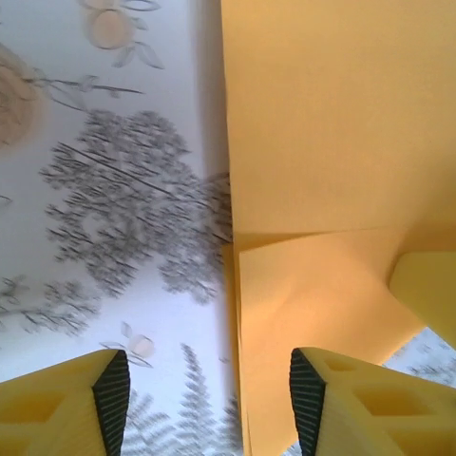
Input: Q: how far are the fingertips from the paper at (365,113)?
A: 17.8 cm
B: 30.2 cm
C: 10.4 cm
Output: C
